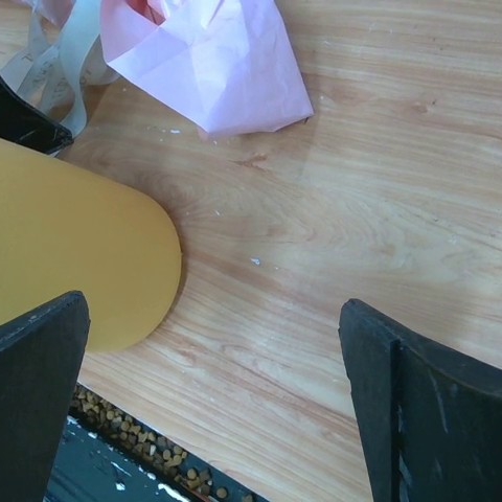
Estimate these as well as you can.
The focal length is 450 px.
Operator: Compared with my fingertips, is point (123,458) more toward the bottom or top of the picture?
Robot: bottom
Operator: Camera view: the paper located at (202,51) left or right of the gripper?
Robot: left
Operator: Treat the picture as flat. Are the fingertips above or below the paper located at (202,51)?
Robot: below
